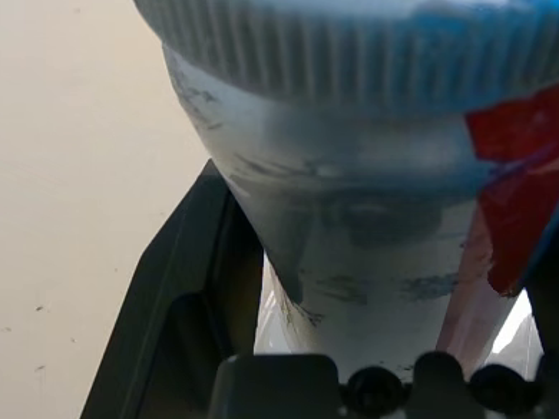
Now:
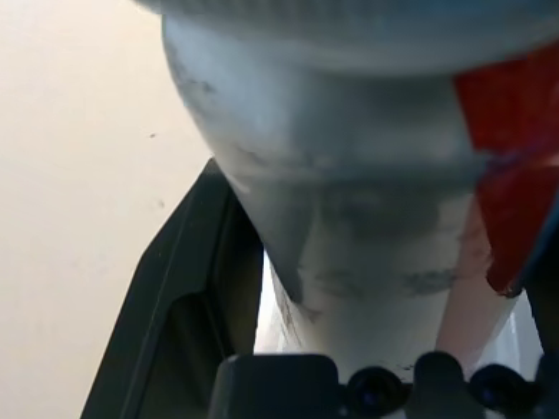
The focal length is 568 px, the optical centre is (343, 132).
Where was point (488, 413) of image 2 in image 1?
on the gripper
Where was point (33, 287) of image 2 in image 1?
[113, 243]
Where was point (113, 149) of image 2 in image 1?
hidden
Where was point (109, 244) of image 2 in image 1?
hidden
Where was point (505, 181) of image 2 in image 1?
on the gripper
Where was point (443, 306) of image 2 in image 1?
on the gripper
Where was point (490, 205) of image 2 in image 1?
on the gripper
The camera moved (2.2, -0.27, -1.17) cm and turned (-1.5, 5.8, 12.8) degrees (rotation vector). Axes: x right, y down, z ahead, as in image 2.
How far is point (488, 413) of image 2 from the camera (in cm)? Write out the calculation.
In image 1: it moves with the camera, so can't triangulate
Depth ≈ 5.6 cm
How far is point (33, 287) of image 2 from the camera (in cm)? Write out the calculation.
In image 1: (113, 243)
Lens distortion: small
Without the rotation = (113, 243) rotated by (1.5, -5.8, -12.8) degrees = (76, 289)
Disparity in x = 76 - 33 = 43 px
Pixels from centre = 76 - 343 = -267 px
Depth = (focal length × move right - pixels from centre × move ahead) / disparity = (568 × 2.2 - (-267) × (-1.17)) / 43 = (1249.6 - 312.39) / 43 = 937.21 / 43 = 21.8 cm
